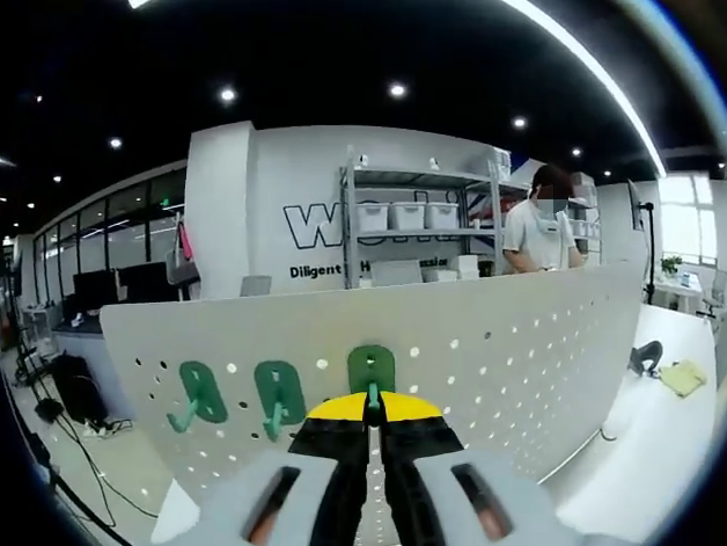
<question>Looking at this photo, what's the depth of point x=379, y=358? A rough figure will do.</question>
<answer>Around 122 millimetres.</answer>
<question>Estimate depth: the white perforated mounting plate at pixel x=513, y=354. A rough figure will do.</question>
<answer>Around 146 millimetres.</answer>
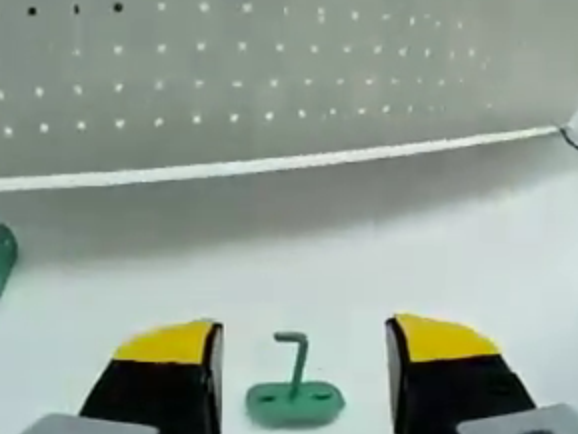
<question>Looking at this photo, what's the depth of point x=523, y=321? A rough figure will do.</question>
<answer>Around 243 millimetres.</answer>
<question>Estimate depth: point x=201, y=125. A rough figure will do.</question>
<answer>Around 277 millimetres.</answer>
